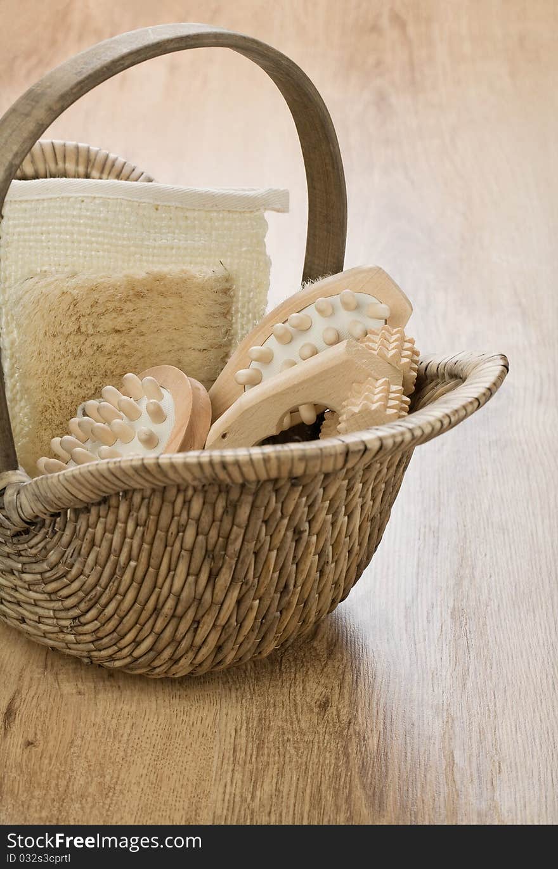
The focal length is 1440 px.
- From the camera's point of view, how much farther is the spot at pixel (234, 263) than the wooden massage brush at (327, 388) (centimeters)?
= 16
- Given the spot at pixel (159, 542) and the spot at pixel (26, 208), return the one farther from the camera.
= spot at pixel (26, 208)
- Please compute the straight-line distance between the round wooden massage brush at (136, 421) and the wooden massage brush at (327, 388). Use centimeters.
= 13
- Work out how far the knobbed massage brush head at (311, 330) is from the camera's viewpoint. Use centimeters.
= 88
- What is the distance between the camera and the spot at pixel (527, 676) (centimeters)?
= 88
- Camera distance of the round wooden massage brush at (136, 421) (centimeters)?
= 88
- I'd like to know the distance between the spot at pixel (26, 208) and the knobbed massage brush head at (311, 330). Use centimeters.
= 21
